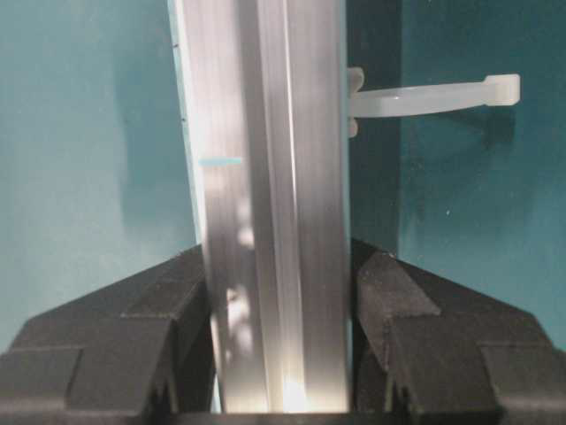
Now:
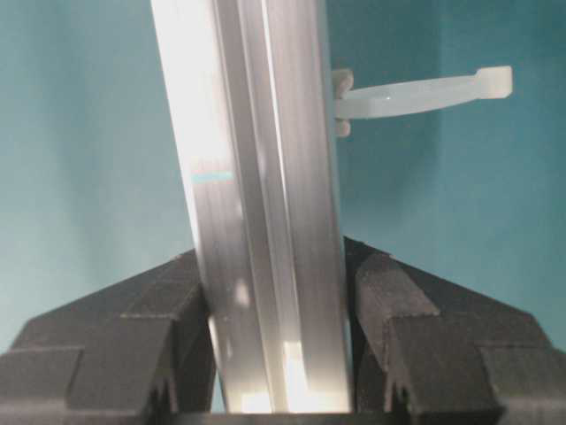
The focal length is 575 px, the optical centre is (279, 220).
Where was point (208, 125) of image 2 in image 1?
moved
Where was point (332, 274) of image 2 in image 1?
moved
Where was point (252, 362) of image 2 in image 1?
moved
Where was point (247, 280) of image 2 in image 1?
moved
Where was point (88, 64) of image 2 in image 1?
out of view
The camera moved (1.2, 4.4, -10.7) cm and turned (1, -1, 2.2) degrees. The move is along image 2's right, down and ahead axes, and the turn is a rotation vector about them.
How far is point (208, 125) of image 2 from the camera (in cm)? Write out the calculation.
Match in image 1: it moved, so can't triangulate
Depth by eye ≈ 10.4 cm
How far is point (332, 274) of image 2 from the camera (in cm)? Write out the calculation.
Match in image 1: it moved, so can't triangulate
Depth by eye ≈ 11.1 cm
